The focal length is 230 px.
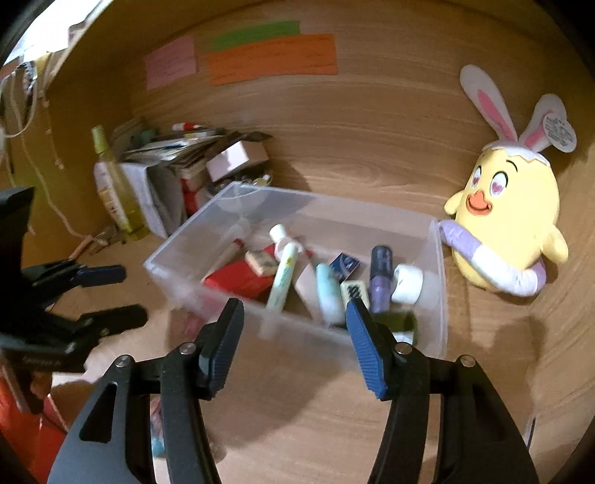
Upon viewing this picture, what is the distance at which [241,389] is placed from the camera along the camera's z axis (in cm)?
17.3

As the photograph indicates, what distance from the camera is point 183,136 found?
0.329 meters

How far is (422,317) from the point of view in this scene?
0.566ft

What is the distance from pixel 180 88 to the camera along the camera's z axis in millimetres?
318

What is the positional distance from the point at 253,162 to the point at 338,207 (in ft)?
0.498

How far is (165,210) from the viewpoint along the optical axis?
0.314 metres

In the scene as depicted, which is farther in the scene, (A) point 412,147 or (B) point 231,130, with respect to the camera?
(B) point 231,130

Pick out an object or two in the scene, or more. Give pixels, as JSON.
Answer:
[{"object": "clear plastic storage bin", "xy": [179, 276]}]

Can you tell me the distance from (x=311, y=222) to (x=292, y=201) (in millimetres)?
35

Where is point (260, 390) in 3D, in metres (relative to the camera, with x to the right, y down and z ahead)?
(-0.029, 0.126, 0.172)

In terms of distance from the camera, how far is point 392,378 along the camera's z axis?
63mm

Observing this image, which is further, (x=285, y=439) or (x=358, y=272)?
(x=358, y=272)

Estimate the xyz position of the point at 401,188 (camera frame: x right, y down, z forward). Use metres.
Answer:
(0.167, -0.090, 0.322)

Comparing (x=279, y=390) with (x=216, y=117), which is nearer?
(x=279, y=390)

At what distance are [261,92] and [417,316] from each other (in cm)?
36.2

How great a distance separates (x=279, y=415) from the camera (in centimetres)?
15.4

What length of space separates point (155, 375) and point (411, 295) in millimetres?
215

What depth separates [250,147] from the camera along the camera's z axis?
31.8 centimetres
